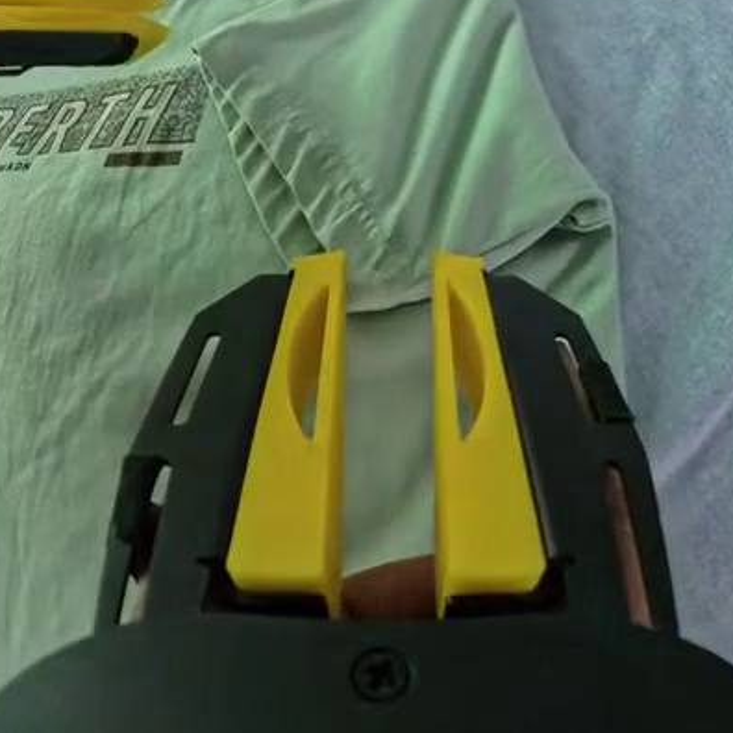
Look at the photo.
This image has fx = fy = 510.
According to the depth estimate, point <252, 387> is 3.4 inches from the camera.
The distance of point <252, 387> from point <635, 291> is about 6.3 inches.
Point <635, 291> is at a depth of 7.1 inches.
